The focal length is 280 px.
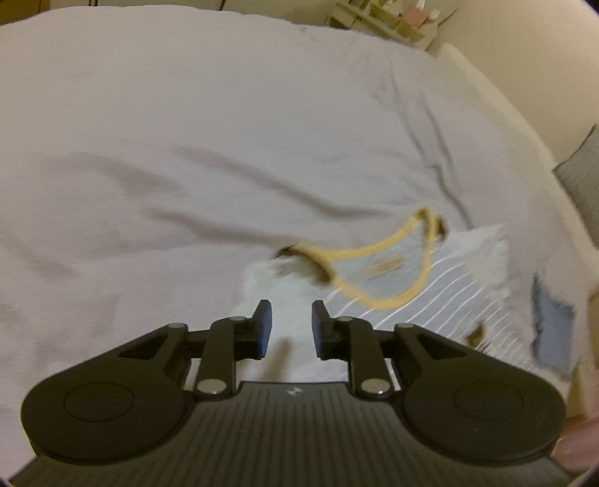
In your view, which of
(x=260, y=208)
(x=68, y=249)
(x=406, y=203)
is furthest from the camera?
(x=406, y=203)

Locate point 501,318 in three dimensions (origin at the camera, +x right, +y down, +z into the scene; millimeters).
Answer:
(373, 135, 411)

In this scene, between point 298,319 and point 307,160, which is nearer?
point 298,319

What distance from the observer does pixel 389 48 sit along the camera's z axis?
0.788 metres

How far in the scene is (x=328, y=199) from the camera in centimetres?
34.7

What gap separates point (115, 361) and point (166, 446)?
0.035 metres

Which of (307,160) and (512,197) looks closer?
(307,160)

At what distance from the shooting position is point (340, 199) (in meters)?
0.358

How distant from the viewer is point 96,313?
0.577 feet

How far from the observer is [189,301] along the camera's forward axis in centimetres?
22.2

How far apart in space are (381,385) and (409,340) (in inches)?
1.05

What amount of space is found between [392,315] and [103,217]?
0.324m

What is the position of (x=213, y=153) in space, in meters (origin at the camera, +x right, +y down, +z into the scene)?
(-0.098, -0.104, 0.291)

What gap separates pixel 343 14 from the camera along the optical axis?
4.217ft

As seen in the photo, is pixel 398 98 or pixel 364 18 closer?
pixel 398 98

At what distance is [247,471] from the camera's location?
1.46 inches

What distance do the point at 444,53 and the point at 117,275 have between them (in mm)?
1622

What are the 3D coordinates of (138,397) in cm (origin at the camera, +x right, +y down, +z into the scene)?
(-3.8, 3.6, 5.1)

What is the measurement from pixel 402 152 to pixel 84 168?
512mm

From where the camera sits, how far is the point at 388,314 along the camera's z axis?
31.0cm

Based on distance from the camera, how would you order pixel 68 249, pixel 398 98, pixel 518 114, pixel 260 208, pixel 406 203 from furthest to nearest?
pixel 518 114, pixel 398 98, pixel 406 203, pixel 260 208, pixel 68 249

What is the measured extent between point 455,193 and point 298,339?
0.460 metres

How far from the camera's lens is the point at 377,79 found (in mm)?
625
